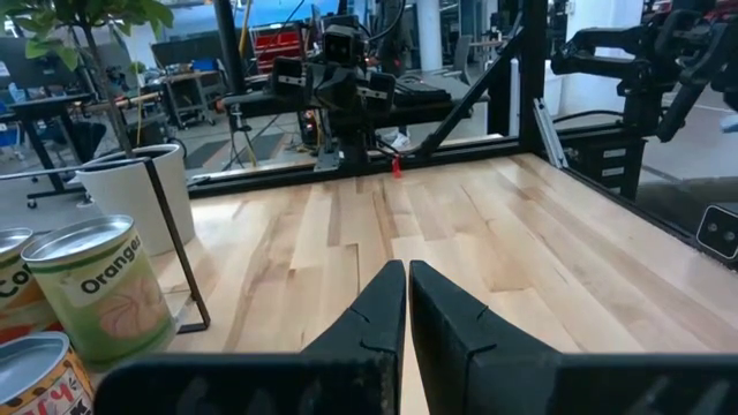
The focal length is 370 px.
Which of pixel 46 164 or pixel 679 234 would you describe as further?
pixel 46 164

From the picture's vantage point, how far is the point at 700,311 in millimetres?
318

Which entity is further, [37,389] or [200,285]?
[200,285]

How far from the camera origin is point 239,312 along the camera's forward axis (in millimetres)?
400

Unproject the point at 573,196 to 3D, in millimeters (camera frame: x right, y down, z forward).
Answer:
(302, -22, 558)

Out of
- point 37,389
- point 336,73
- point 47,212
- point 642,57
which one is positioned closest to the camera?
point 37,389

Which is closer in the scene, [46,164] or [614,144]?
[614,144]

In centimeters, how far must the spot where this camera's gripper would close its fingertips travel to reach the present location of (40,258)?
26.3

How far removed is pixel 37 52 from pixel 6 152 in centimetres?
602.1

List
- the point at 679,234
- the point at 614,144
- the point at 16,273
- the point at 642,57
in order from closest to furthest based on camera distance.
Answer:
the point at 16,273
the point at 679,234
the point at 642,57
the point at 614,144

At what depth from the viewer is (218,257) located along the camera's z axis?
524 mm

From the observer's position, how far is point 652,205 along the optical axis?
0.571 meters

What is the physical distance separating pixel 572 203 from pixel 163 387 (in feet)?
1.939

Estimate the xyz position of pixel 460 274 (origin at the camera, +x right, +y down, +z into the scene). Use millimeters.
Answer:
(98, 71, 414)

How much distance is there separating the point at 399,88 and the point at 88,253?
1.079 m

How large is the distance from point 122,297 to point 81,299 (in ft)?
0.079

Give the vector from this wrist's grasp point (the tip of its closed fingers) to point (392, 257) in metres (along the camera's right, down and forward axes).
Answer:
(0.015, 0.039, 0.356)

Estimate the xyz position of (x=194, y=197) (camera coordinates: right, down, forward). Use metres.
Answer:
(-0.370, -0.028, 0.773)

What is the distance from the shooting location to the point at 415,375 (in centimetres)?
29.5

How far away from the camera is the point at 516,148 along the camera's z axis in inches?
30.66

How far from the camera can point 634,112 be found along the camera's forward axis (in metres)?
0.761

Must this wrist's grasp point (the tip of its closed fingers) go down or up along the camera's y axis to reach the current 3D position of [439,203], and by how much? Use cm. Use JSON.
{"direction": "up", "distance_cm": 3.1}

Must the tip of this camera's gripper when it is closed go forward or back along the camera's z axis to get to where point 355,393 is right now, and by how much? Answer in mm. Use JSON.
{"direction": "back", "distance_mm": 74}

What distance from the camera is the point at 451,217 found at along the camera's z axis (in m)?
0.548

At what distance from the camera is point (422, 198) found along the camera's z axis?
0.626 metres

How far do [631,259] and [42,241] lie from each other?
53.4 cm

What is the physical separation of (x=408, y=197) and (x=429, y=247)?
17.2 centimetres
